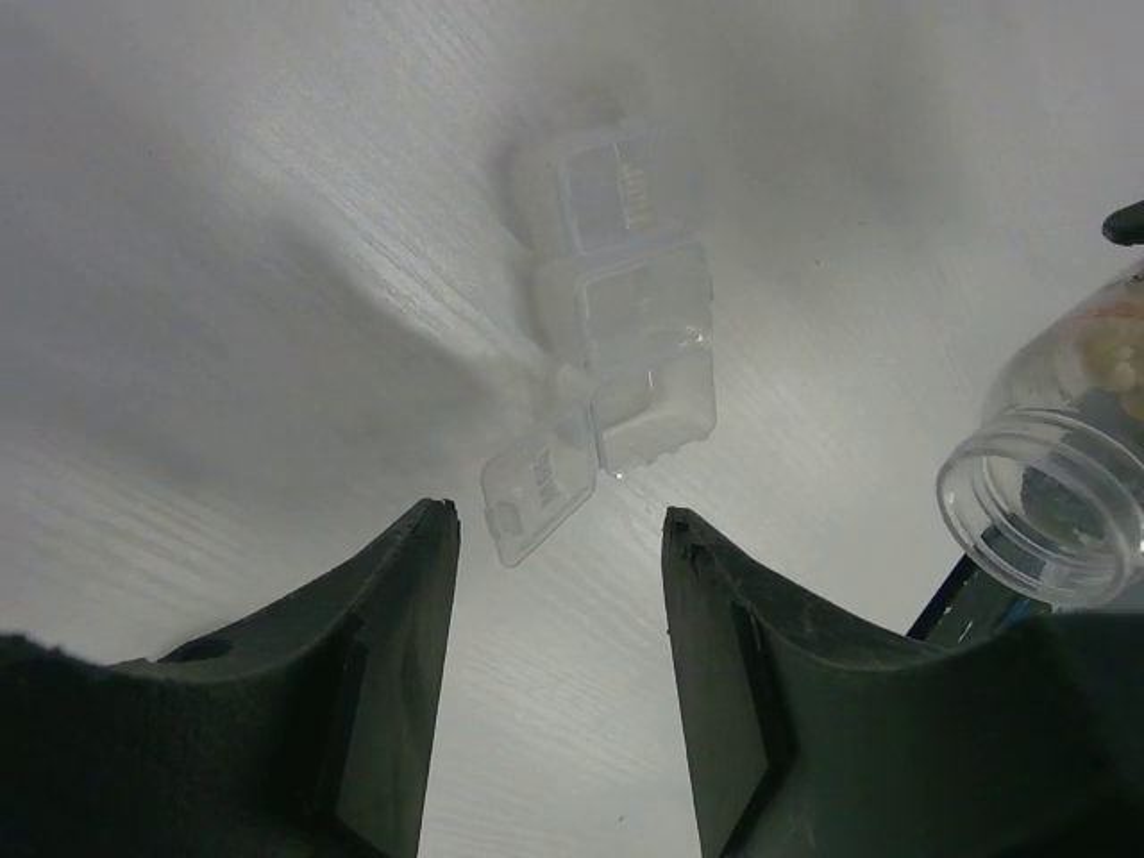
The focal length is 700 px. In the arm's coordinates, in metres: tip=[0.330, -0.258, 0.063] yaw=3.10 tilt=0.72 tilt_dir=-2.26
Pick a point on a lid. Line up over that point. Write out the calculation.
Lid: pixel (542, 478)
Spot straight below the gripper: (476, 450)
Gap right in the picture ≈ 0.019 m
Gap up in the picture ≈ -0.011 m
Picture right, in the arm's axes = (cos(yaw), sin(yaw)) = (cos(3.10), sin(3.10)) = (-0.999, 0.042)
Picture up, in the arm's axes = (-sin(yaw), cos(yaw)) = (-0.042, -0.999)
Move = gap right * picture right + gap up * picture up = 0.019 * (-0.999, 0.042) + (-0.011) * (-0.042, -0.999) = (-0.019, 0.012) m
Goal = tip + move = (0.330, -0.258) + (-0.019, 0.012) = (0.311, -0.246) m
Distance to move = sqrt((-0.019)^2 + 0.012^2) = 0.022 m
Lined up before moving (within 0.02 m)? 0.022 >= 0.02, so no
